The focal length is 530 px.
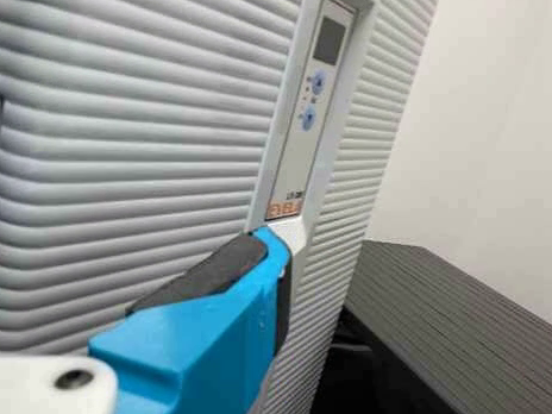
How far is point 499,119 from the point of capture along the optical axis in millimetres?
804

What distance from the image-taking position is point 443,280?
567mm

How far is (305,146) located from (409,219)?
0.548 metres

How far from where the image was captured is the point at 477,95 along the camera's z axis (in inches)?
30.33

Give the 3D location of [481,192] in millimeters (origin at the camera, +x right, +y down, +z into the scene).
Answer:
(317, -24, 861)

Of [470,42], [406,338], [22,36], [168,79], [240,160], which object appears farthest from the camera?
[470,42]

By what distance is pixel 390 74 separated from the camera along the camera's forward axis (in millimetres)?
329

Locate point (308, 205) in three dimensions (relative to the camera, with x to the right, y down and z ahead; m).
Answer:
(0.018, -0.001, 0.299)

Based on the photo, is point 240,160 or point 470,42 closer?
point 240,160

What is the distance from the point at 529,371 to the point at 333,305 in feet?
0.498

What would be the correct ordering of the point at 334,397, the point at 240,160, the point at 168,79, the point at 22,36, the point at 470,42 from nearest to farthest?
the point at 22,36
the point at 168,79
the point at 240,160
the point at 334,397
the point at 470,42

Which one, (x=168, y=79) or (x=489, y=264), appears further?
(x=489, y=264)

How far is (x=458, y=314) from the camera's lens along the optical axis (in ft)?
1.591

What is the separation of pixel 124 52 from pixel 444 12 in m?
0.639

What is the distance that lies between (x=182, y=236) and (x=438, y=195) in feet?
2.129

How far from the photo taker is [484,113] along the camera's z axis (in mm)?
787

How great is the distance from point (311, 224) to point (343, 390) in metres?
0.303

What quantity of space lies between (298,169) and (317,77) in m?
0.047

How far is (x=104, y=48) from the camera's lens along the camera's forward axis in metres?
0.150

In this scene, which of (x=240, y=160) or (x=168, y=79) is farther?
(x=240, y=160)

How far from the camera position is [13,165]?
147mm

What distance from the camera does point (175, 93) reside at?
0.588 feet

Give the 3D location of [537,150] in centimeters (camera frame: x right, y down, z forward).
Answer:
(37.6, -8.3, 80.6)
